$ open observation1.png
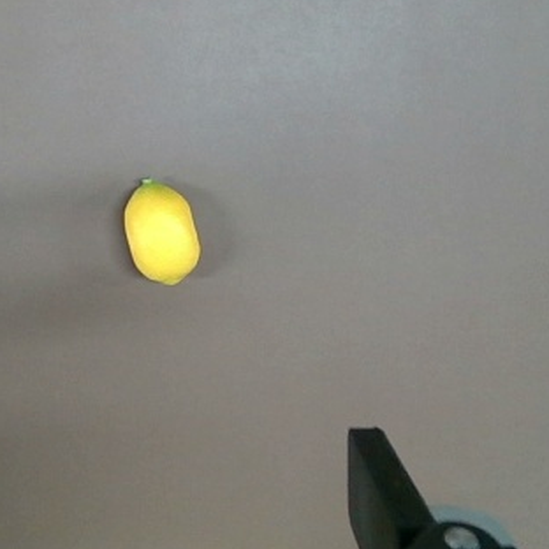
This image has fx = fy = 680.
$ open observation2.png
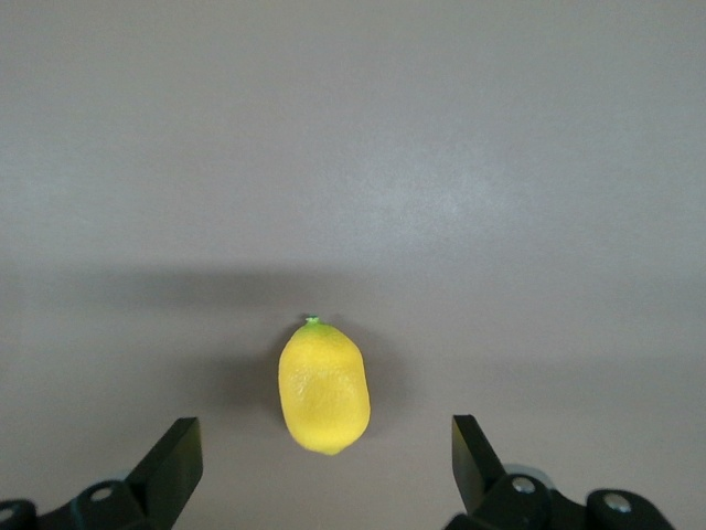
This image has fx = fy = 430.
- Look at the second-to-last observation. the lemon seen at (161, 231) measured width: 61 millimetres
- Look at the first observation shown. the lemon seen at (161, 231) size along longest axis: 91 millimetres
